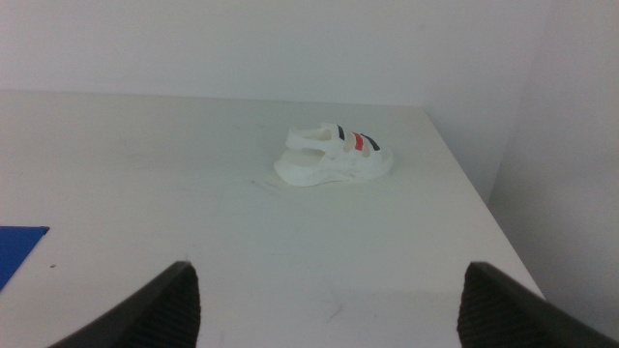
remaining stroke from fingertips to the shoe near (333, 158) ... 329 millimetres
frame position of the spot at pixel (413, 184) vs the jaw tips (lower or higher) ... higher
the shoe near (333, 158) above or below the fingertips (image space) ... above
